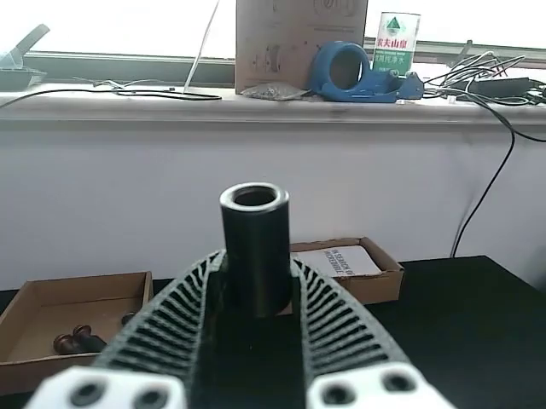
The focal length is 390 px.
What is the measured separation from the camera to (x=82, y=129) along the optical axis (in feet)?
1.68

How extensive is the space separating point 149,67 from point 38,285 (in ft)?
1.25

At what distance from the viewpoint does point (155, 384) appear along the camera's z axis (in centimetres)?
7.3

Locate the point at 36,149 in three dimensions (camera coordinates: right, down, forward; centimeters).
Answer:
(-30.8, -6.6, 51.0)

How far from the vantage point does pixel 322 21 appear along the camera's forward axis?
21.16 inches

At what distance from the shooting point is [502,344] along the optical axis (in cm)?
46.8

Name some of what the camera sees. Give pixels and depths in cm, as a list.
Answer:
- upright black sleeve (253,226): 11.2 cm

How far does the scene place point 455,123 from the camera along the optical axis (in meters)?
0.59

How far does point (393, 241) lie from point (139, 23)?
57.2 cm

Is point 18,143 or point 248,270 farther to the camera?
point 18,143

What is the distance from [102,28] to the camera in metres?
0.66

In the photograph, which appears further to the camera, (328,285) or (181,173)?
(181,173)

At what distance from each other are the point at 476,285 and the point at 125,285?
20.65 inches

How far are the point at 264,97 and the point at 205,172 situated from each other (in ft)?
0.44

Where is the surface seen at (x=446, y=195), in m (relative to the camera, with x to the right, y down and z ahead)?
(0.288, -0.007, 0.636)

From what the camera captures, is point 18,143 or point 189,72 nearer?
point 18,143

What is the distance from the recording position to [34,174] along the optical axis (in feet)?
1.71

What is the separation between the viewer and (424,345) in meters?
0.47
